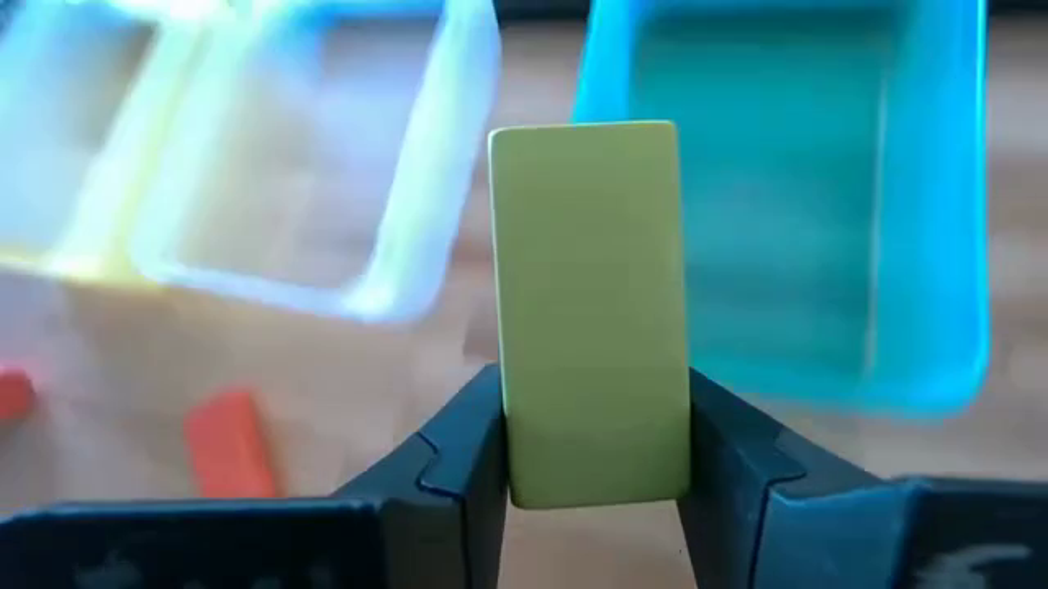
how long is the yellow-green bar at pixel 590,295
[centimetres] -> 5.9 centimetres
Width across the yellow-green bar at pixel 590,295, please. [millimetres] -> 28 millimetres
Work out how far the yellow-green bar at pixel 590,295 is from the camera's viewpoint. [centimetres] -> 8.2 centimetres
